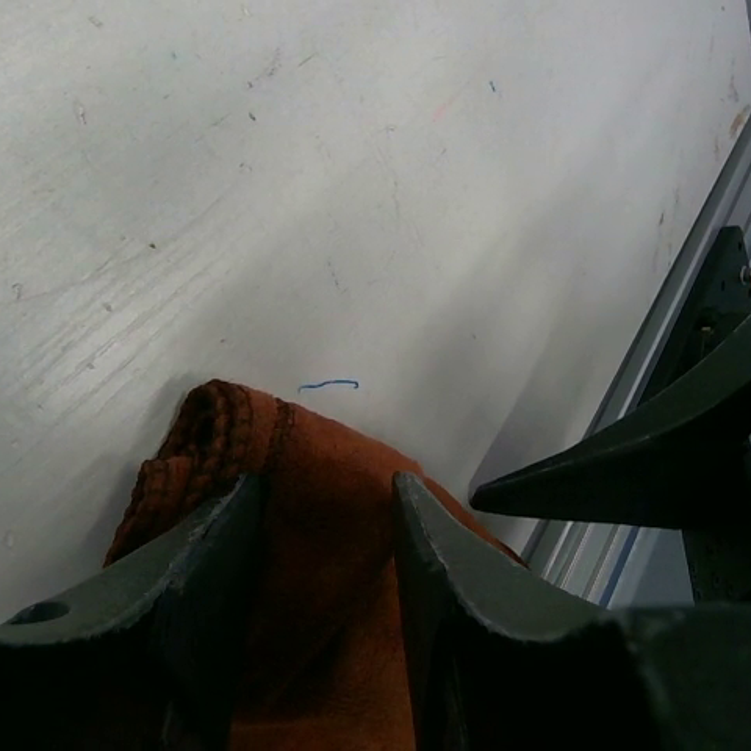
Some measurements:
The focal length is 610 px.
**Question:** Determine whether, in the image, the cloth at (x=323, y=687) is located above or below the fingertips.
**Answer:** The cloth at (x=323, y=687) appears below the fingertips in the image.

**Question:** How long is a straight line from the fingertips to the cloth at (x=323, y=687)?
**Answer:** 5.3 centimeters away.

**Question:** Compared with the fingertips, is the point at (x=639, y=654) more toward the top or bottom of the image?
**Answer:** The point at (x=639, y=654) is nearer the bottom of the image than the fingertips.

